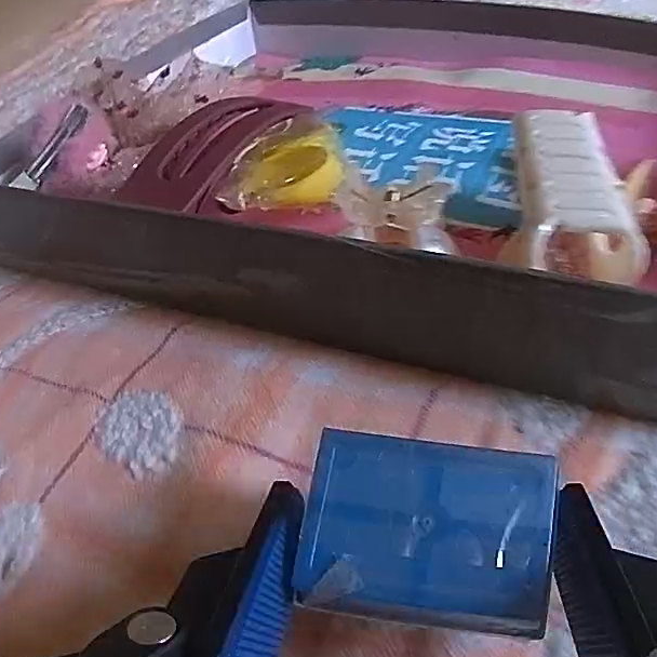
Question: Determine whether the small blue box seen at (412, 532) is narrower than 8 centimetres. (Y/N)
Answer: Y

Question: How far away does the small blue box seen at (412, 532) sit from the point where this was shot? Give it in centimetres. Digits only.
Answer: 10.2

